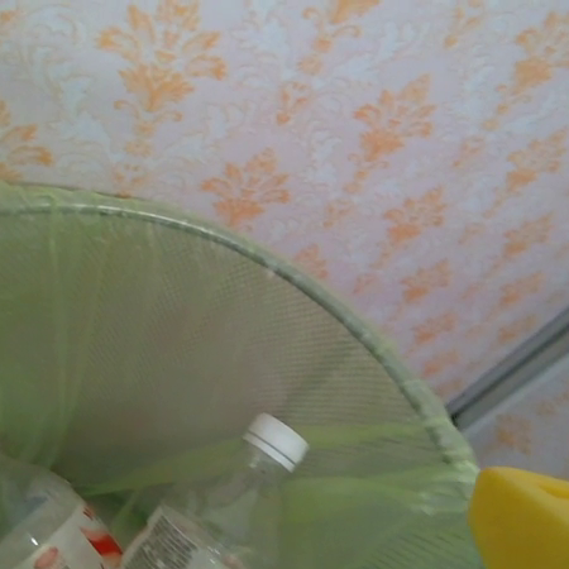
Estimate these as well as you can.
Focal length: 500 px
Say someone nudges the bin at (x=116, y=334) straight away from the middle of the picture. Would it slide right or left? left
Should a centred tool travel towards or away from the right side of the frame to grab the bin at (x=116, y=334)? away from
